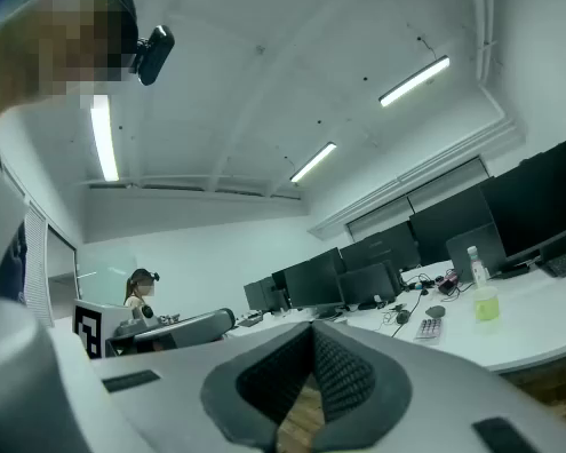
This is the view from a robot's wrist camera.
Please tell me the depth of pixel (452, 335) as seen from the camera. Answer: 0.33 m
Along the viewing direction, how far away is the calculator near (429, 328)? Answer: 0.41 m
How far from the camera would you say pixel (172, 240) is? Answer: 2.94 m
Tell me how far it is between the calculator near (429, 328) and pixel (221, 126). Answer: 3.31 m
